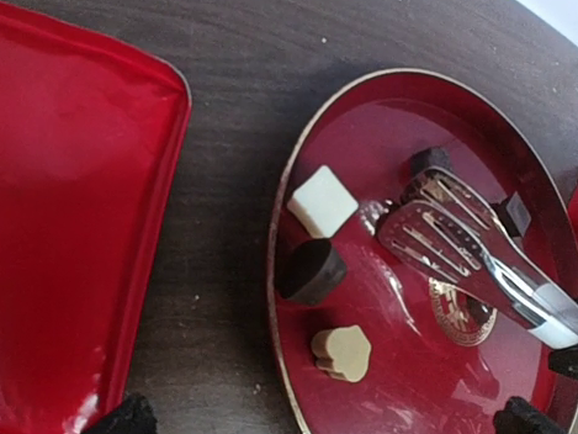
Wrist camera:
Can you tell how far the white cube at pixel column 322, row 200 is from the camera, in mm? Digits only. 198
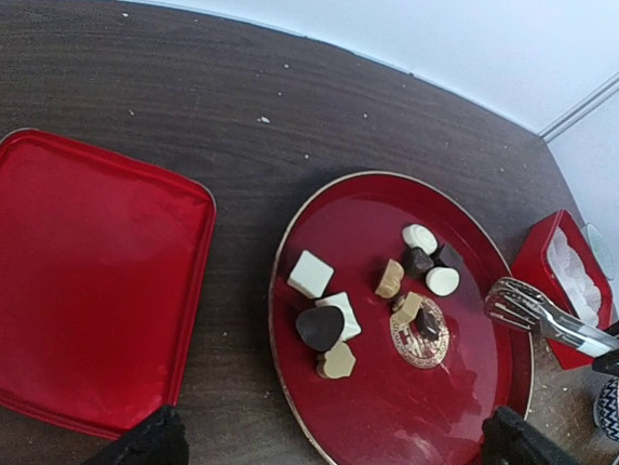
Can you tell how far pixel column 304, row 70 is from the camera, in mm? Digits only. 409
